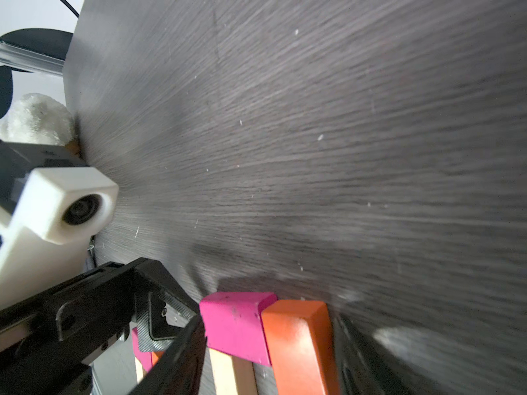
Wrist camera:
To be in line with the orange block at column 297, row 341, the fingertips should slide 0.01 metres to the right.
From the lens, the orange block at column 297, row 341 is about 0.09 metres away.
